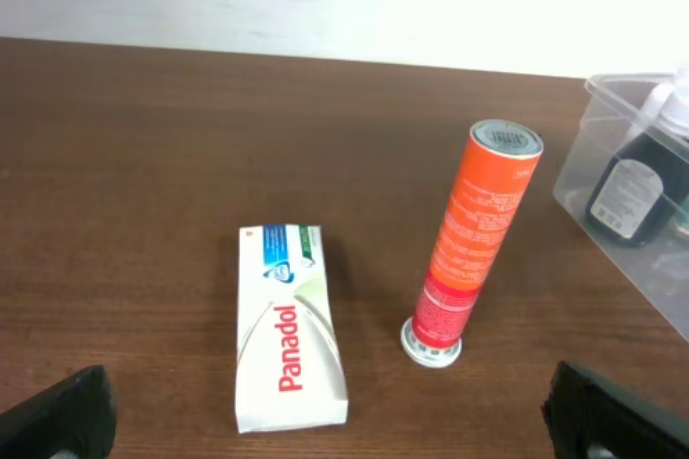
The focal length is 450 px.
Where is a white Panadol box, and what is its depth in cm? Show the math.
Location: (289, 369)
Opposite edges: (237, 329), (331, 324)
Apparent span = sqrt((331 - 237)^2 + (329 - 324)^2) = 94 px
Physical span: about 4.7 cm
Distance = focal length * physical span / apparent span = 450 * 4.7 / 94 = 22.5 cm
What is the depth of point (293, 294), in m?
0.243
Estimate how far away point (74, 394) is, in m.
0.080
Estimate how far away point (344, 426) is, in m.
0.222
